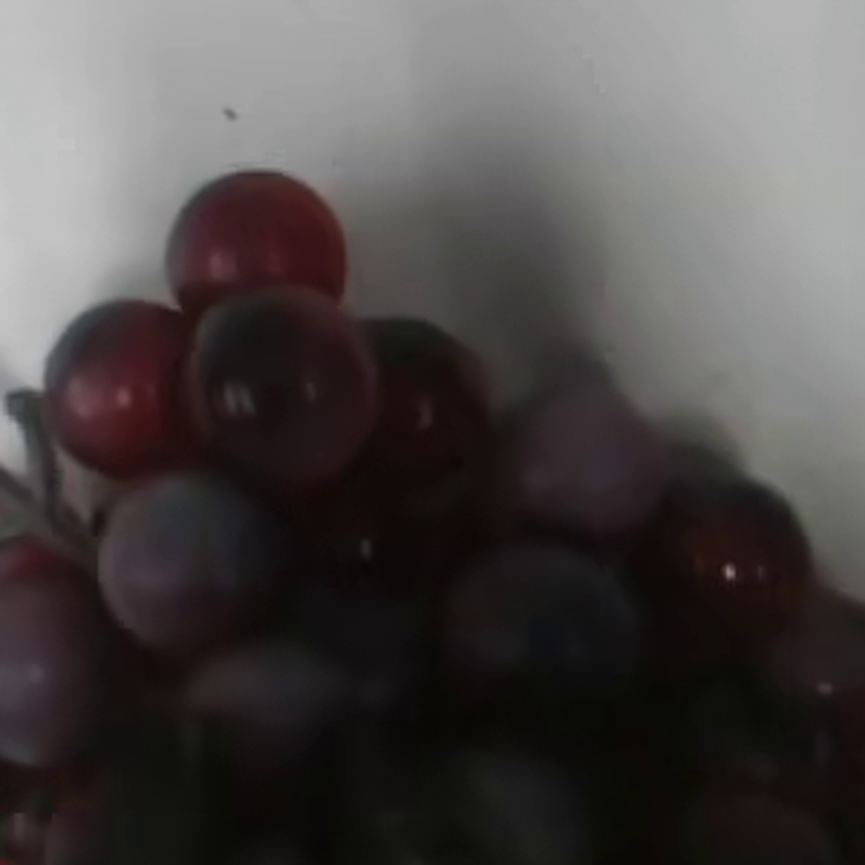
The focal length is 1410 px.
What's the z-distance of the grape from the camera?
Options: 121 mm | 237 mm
121 mm
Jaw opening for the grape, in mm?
17 mm.
